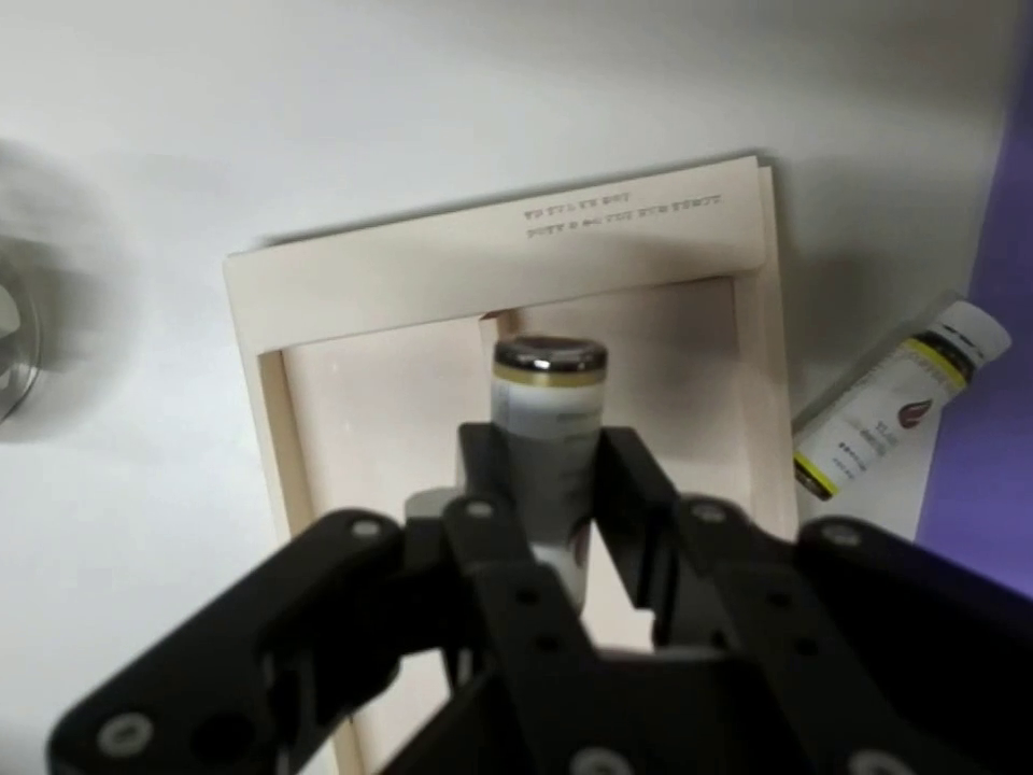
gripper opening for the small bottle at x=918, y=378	2.3 centimeters
